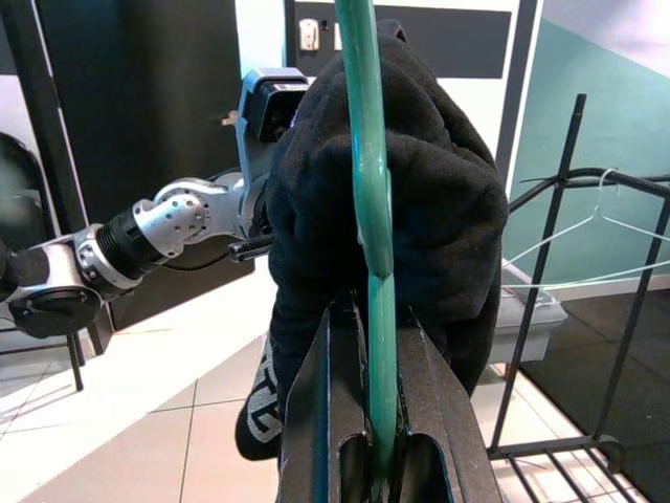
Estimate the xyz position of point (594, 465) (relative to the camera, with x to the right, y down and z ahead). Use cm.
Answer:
(63.8, 54.1, 104.1)

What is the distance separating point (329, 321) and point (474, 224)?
0.046 metres

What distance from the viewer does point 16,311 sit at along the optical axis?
1.082 feet

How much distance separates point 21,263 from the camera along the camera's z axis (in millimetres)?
330

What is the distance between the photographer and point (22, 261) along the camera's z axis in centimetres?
33.1

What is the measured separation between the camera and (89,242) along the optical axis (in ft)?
1.157

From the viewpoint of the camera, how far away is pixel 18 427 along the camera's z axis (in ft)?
3.311

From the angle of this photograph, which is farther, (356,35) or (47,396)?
(47,396)

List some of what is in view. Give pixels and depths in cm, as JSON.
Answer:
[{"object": "teal bar", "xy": [369, 211], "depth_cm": 7.4}]

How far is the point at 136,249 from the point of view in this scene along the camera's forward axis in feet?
1.154

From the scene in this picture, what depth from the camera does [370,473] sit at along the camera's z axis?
0.219ft

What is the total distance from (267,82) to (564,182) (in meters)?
0.823

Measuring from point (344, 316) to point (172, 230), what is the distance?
0.301m

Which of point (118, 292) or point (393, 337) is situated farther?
point (118, 292)

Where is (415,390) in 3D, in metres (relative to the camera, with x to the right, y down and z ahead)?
(0.013, 0.024, 0.070)

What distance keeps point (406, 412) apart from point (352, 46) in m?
0.056

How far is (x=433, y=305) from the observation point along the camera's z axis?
0.112 metres

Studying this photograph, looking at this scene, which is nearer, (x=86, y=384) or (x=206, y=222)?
(x=206, y=222)
